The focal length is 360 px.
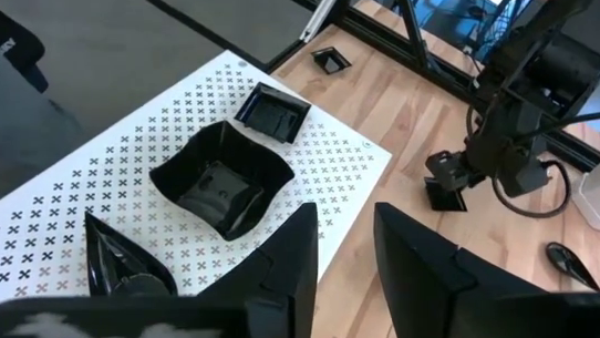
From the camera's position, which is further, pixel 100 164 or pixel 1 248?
pixel 100 164

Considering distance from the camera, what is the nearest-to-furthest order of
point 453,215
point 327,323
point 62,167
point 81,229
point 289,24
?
point 81,229 → point 62,167 → point 327,323 → point 453,215 → point 289,24

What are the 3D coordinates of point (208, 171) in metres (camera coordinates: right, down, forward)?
(-0.079, 0.002, 0.318)

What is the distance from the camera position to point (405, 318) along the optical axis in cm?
8.0

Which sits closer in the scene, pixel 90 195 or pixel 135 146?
pixel 90 195

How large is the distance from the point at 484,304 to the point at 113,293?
0.830 feet

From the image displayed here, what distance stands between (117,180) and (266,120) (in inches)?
5.69

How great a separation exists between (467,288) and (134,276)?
0.810 feet

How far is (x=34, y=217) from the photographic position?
0.272 metres

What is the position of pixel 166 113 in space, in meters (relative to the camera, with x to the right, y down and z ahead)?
(-0.128, -0.054, 0.354)

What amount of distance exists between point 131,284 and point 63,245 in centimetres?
6.2

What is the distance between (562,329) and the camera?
0.035m

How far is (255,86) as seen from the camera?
1.271ft

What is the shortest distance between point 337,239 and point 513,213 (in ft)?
1.431

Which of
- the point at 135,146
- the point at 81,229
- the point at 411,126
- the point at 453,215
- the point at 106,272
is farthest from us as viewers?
the point at 411,126

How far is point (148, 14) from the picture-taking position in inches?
80.14

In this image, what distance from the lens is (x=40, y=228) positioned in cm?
26.9

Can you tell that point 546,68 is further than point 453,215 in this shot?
No

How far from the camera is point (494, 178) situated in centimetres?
45.9

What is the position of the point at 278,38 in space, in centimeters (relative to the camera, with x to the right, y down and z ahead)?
(-12.9, -80.1, 219.4)

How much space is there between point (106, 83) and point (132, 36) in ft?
1.226

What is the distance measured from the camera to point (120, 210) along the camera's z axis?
29.1 cm

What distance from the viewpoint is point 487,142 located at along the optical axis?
0.437 metres
